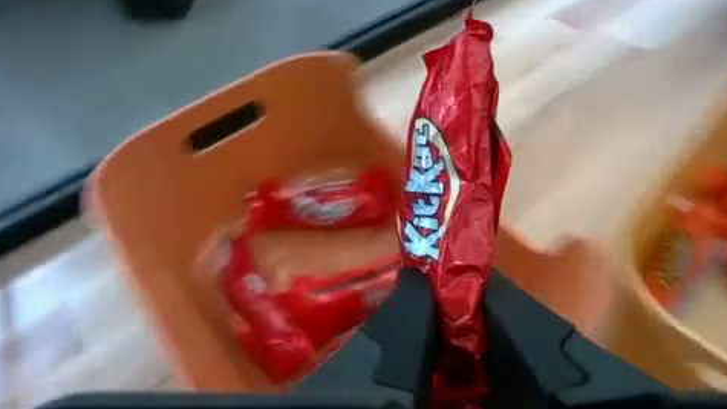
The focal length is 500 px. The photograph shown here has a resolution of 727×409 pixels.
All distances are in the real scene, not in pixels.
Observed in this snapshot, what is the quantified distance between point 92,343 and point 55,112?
1879 millimetres

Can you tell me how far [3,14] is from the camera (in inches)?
92.64

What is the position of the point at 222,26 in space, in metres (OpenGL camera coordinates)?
(-0.569, 0.725, -2.069)

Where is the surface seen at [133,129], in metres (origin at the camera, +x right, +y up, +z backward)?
(-0.766, 0.253, -1.729)

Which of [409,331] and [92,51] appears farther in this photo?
[92,51]

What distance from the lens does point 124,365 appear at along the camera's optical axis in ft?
0.861

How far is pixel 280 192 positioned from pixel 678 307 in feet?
0.703

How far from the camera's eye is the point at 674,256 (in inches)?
8.69

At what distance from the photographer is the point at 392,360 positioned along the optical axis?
2.60 inches

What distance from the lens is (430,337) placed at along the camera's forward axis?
8.0cm

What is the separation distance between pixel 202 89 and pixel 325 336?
1.735 m

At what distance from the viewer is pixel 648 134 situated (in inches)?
12.12

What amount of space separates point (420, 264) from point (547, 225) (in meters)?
0.204

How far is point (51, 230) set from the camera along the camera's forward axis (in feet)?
1.064

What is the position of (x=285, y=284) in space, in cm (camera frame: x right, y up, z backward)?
(-4.1, -4.3, -27.2)

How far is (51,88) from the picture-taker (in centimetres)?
194.7

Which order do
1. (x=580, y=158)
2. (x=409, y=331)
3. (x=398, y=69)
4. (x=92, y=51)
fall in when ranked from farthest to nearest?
(x=92, y=51)
(x=398, y=69)
(x=580, y=158)
(x=409, y=331)

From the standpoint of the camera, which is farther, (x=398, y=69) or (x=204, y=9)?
(x=204, y=9)

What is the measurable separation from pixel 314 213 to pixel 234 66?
5.705 feet

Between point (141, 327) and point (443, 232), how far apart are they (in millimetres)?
233

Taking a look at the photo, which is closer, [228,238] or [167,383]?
[167,383]

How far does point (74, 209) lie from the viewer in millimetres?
326

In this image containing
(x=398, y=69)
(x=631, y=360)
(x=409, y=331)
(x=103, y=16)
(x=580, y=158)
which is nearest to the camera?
(x=409, y=331)
